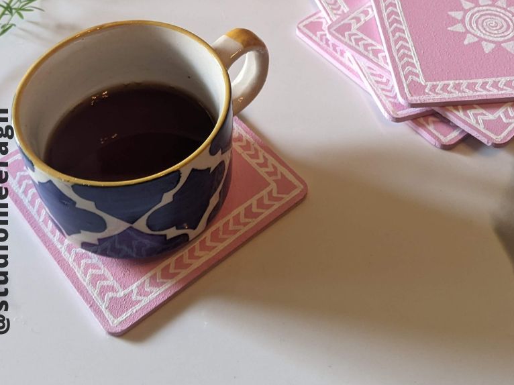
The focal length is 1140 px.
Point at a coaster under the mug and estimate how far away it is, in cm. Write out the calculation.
Position in the image: (182, 265)
Opposite edges: (62, 271), (305, 186)
Span in pixels = √((305 - 62)² + (271 - 186)²) = 257 px
Actual span ≈ 9.6 cm
Distance = focal length × actual span / span in pixels = 1140 × 9.6 / 257 = 42.6 cm
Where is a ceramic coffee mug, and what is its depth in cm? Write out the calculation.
Position in the image: (153, 194)
Opposite edges: (75, 242), (192, 33)
Span in pixels = √((192 - 75)² + (242 - 33)²) = 240 px
Actual span ≈ 8.6 cm
Distance = focal length × actual span / span in pixels = 1140 × 8.6 / 240 = 40.9 cm
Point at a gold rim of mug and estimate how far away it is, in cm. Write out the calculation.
Position in the image: (87, 33)
Opposite edges: (13, 124), (229, 82)
Span in pixels = √((229 - 13)² + (124 - 82)²) = 220 px
Actual span ≈ 7.5 cm
Distance = focal length × actual span / span in pixels = 1140 × 7.5 / 220 = 38.9 cm
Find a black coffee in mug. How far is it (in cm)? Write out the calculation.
Position in the image: (129, 133)
Opposite edges: (44, 152), (210, 115)
Span in pixels = √((210 - 44)² + (152 - 115)²) = 170 px
Actual span ≈ 6.2 cm
Distance = focal length × actual span / span in pixels = 1140 × 6.2 / 170 = 41.6 cm
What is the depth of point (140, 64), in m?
0.433
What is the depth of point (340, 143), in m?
0.462
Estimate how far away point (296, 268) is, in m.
0.422
